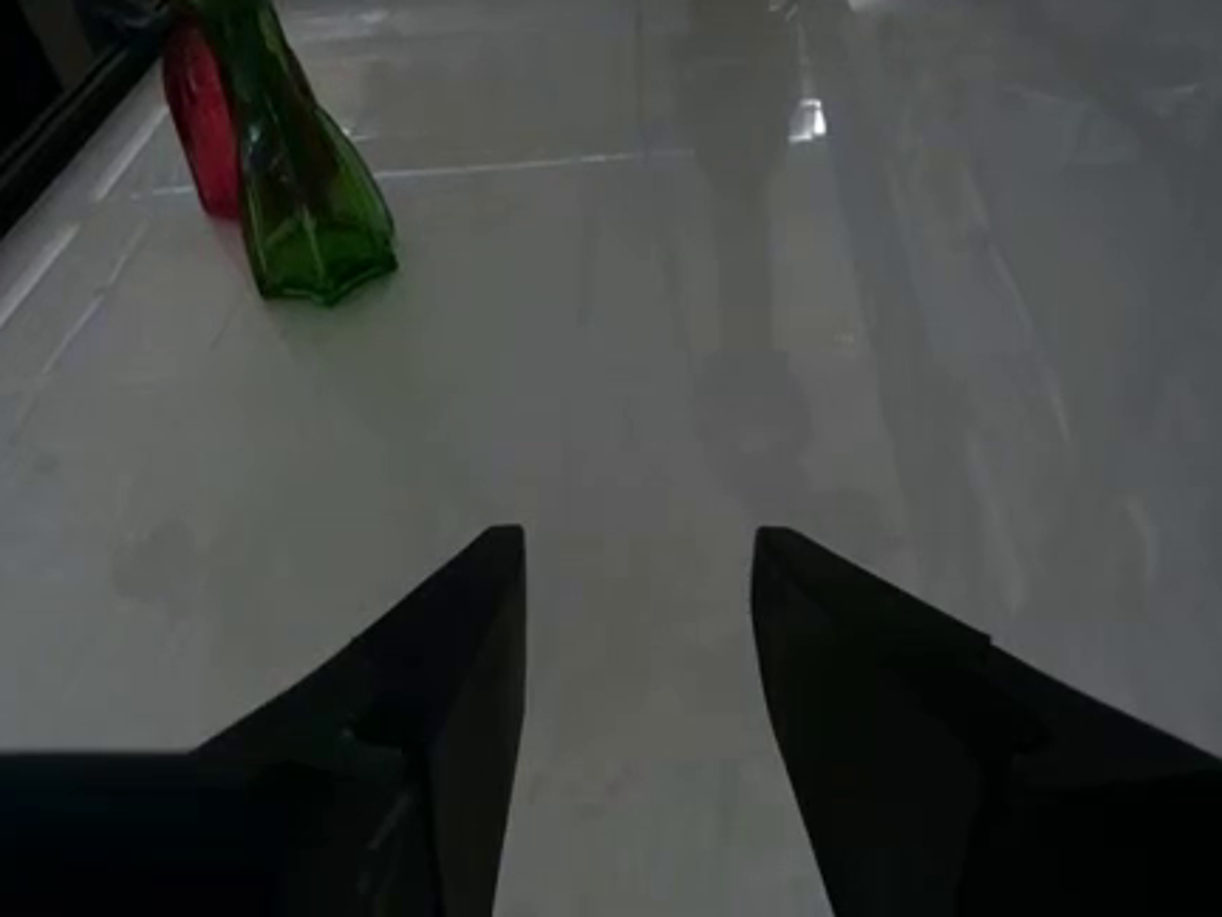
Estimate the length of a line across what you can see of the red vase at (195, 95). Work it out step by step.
Real size ≈ 8.3 cm
Endpoints: (176, 26), (230, 220)
Size in pixels = √((230 - 176)² + (220 - 26)²) = 201 px
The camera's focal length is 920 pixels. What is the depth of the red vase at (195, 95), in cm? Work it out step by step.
Depth = focal length × real size / size in pixels = 920 × 8.3 / 201 = 38.0 cm
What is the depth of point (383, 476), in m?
0.303
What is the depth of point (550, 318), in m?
0.349
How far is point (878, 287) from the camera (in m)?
0.338
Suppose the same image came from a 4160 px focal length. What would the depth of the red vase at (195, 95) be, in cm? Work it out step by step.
Depth = focal length × real size / size in pixels = 4160 × 8.3 / 201 = 171.8 cm
